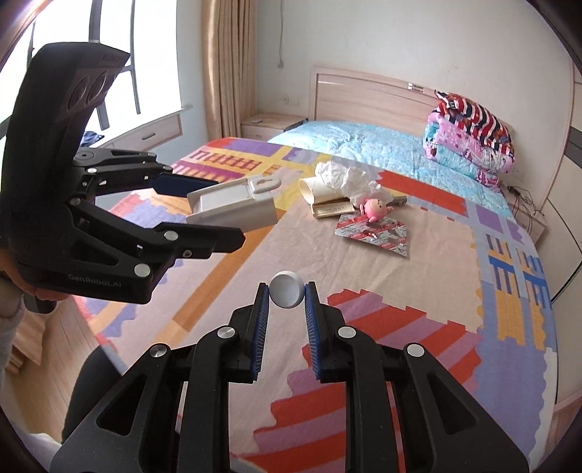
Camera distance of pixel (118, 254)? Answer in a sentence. Looking through the camera, pixel (118, 254) is about 72 mm away.
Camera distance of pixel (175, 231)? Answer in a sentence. Looking through the camera, pixel (175, 231) is about 104 mm away.
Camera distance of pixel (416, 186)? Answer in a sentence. Looking through the camera, pixel (416, 186) is about 356 mm away.
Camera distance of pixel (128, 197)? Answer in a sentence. Looking through the camera, pixel (128, 197) is about 343 mm away.
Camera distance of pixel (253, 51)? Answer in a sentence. Looking through the camera, pixel (253, 51) is about 1498 mm away.
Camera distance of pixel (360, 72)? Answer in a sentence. Looking through the camera, pixel (360, 72) is about 1364 mm away.
